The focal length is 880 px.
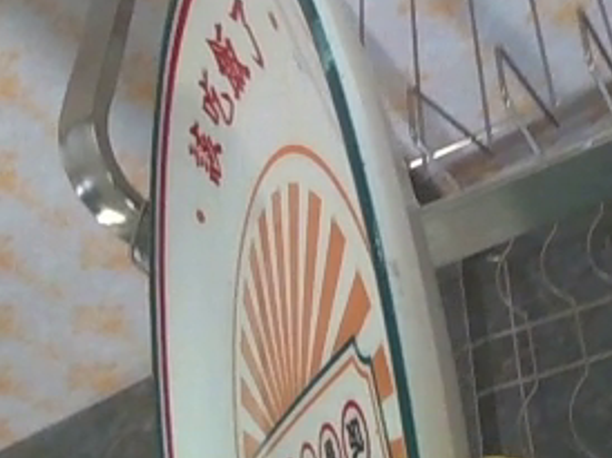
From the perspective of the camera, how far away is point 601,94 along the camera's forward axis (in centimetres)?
65.9

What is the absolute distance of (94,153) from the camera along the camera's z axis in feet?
1.194

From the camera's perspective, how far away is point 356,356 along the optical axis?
5.41 inches

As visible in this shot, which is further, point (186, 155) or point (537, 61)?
point (537, 61)

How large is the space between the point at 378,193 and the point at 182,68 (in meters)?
0.115

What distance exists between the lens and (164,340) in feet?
0.748

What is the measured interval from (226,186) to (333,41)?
10.2 cm

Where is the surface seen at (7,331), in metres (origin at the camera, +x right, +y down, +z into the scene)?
(-0.263, 0.091, 0.850)

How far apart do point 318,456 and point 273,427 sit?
25 millimetres

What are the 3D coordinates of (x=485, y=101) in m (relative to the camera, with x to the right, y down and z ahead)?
(0.139, -0.099, 0.664)

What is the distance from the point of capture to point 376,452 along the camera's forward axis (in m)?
0.133

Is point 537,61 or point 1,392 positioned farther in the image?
point 1,392

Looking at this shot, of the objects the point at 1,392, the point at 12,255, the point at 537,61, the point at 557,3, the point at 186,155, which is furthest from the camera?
the point at 1,392

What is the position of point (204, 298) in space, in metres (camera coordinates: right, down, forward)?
(-0.023, 0.016, 0.212)

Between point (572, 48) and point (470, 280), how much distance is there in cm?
19.6

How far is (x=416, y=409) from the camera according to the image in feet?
0.235

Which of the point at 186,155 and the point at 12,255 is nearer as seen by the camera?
the point at 186,155

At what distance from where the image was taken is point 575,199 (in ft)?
0.924

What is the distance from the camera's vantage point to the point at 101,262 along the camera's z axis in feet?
2.576

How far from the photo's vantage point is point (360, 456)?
13.9 centimetres

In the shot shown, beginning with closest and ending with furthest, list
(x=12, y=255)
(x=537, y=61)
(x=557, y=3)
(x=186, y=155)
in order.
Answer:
(x=186, y=155) → (x=557, y=3) → (x=537, y=61) → (x=12, y=255)

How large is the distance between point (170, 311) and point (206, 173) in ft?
0.149

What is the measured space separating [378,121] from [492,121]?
0.622 meters
